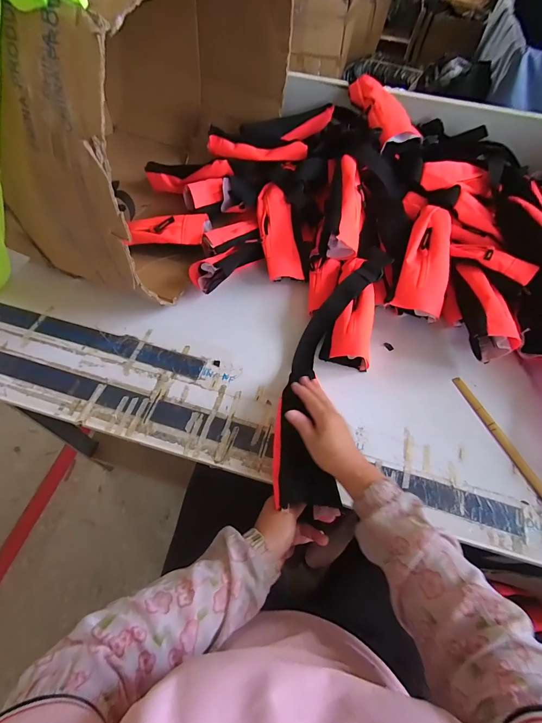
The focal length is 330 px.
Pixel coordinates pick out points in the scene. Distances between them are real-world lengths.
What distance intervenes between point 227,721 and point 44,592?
1143 mm

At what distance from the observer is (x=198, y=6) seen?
2.317 ft

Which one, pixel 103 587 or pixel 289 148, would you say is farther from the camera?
pixel 103 587

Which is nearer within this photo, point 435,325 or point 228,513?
point 228,513

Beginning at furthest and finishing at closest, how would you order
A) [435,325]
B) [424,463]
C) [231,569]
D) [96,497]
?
[96,497] > [435,325] > [424,463] > [231,569]

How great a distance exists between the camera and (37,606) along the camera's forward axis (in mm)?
990

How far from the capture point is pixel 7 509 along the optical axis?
3.631ft

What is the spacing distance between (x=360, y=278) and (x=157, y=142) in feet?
2.548

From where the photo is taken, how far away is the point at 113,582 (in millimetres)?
1035

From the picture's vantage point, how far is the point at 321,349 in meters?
0.610

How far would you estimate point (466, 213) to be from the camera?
65.0 centimetres

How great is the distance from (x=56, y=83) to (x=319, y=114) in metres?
0.628

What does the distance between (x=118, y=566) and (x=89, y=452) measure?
0.376 meters

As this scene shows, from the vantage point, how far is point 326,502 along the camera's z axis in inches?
18.41

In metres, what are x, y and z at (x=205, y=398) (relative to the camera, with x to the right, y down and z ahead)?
(-0.113, 0.064, 0.569)

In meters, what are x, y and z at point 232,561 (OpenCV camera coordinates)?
(-0.045, 0.231, 0.384)

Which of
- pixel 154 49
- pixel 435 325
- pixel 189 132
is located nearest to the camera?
pixel 435 325

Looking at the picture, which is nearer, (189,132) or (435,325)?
(435,325)

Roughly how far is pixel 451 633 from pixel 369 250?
22.26 inches

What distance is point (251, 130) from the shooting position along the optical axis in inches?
31.79

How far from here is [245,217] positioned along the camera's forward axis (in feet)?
2.415

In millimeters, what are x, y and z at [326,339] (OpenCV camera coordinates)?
(102, -40, 609)

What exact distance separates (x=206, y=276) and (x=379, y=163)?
1.363 feet
